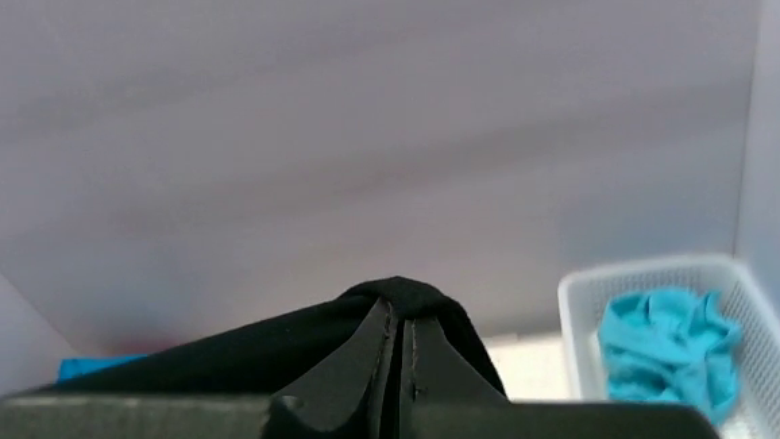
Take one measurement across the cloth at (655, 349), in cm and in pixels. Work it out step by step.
Real size ≈ 17.1 cm
Opposite edges: (600, 342), (733, 361)
Size in pixels = √((733 - 600)² + (361 - 342)²) = 134 px
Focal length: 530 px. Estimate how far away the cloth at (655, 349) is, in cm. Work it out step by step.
Depth = focal length × real size / size in pixels = 530 × 17.1 / 134 = 67.6 cm
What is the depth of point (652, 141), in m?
0.685
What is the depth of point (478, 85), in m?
0.656
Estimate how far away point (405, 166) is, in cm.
73.4
